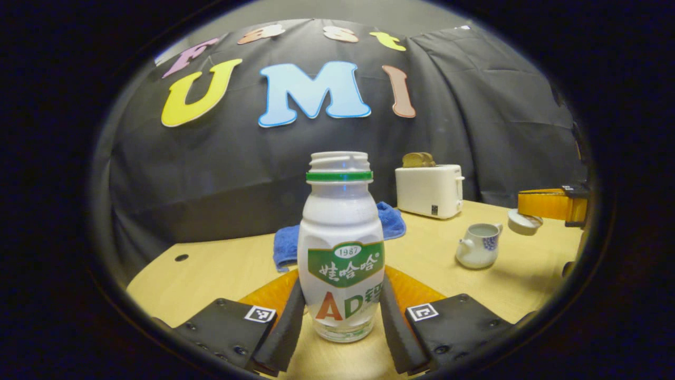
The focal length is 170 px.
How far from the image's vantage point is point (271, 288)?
0.092 m

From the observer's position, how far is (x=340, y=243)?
0.270 feet

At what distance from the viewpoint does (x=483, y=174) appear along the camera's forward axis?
0.583m

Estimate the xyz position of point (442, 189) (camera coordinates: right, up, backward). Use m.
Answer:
(0.289, 0.013, -0.428)

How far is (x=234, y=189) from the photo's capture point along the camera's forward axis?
452mm

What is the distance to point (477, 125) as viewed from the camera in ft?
1.820

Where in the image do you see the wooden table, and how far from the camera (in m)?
[221,274], 0.269 m

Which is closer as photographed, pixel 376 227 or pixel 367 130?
pixel 376 227

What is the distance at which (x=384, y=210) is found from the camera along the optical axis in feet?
1.587

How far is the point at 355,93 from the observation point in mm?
506

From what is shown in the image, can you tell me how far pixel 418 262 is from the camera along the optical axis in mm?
277

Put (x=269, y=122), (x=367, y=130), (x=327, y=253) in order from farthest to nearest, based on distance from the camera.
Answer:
(x=367, y=130)
(x=269, y=122)
(x=327, y=253)

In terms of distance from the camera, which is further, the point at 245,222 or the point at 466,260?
the point at 245,222

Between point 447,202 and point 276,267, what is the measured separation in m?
0.484

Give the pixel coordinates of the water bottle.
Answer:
(342, 248)

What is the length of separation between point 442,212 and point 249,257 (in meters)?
0.555

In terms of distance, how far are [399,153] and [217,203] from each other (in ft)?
2.197

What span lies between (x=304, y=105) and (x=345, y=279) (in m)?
0.544

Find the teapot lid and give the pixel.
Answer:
(524, 221)

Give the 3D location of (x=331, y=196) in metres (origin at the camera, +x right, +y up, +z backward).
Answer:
(-0.005, -0.002, -0.089)
